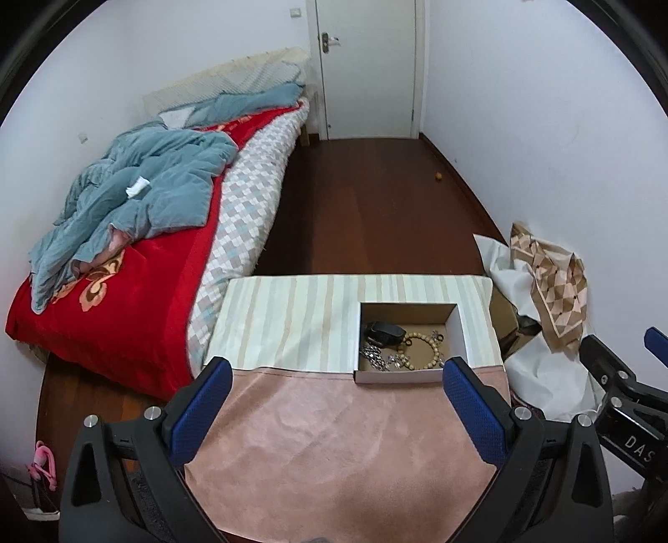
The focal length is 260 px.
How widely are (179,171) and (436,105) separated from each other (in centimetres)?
190.7

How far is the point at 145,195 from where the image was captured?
61.4 centimetres

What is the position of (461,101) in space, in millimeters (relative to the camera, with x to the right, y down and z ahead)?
(811, -1173, 1188)

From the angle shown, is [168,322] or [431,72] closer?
[168,322]

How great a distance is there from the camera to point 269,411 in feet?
1.25

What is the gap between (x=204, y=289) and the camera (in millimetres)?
504

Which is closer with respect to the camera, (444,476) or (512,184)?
(444,476)

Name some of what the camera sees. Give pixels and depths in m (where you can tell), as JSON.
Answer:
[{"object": "small open cardboard box", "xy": [458, 335], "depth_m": 0.394}, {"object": "striped cloth", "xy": [292, 318], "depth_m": 0.494}, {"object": "door", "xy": [368, 67], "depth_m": 1.546}, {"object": "wooden bead bracelet", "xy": [423, 350]}, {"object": "pink cloth", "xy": [334, 443], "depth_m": 0.349}, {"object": "patterned cloth", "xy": [551, 284], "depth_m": 0.669}]

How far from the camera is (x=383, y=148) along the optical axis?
195.2 cm

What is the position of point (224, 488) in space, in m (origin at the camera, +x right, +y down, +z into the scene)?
(-0.184, 0.338, 0.291)

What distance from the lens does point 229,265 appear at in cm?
57.3

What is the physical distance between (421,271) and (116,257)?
1203 millimetres

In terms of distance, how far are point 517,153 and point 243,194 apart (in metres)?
1.18

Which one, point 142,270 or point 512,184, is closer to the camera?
point 142,270

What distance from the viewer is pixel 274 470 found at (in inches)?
12.56

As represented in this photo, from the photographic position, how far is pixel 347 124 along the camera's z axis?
6.576ft

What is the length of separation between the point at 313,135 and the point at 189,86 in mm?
1266

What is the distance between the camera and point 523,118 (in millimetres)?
721
